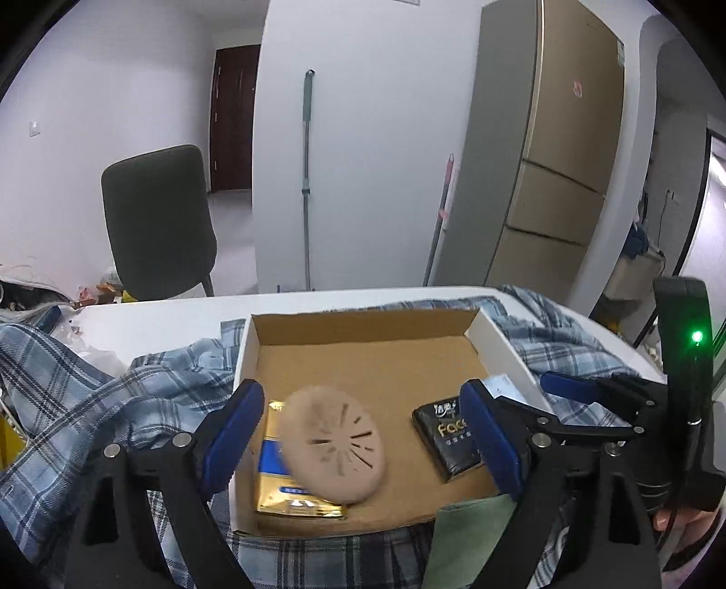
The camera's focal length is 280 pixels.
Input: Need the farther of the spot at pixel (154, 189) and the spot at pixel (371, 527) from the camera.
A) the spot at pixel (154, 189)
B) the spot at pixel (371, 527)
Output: A) the spot at pixel (154, 189)
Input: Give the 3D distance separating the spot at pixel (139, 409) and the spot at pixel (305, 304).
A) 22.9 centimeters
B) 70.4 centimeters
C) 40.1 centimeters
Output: A) 22.9 centimeters
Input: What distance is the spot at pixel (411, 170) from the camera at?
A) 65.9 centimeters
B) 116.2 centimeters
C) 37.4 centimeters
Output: B) 116.2 centimeters
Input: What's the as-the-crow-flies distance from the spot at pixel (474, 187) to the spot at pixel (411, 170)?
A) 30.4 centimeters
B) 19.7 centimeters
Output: A) 30.4 centimeters
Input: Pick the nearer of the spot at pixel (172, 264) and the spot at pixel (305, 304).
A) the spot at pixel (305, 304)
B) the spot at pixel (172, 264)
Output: A) the spot at pixel (305, 304)
